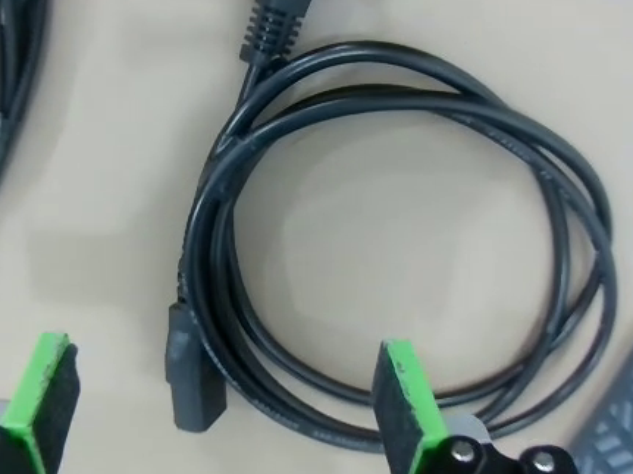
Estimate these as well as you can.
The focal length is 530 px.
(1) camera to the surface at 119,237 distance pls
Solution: The photo places the surface at 119,237 at a depth of 17.8 cm.
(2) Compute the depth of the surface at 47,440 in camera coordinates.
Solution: Along the camera's viewing axis, the surface at 47,440 is 9.7 cm out.
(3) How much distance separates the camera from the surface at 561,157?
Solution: The surface at 561,157 has a depth from the camera of 17.0 cm.
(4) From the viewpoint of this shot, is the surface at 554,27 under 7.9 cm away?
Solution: No.
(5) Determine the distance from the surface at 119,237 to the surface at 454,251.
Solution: The surface at 454,251 lies at a distance from the surface at 119,237 of about 12.0 cm.
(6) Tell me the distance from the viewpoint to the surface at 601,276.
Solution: The photo places the surface at 601,276 at a depth of 18.8 cm.
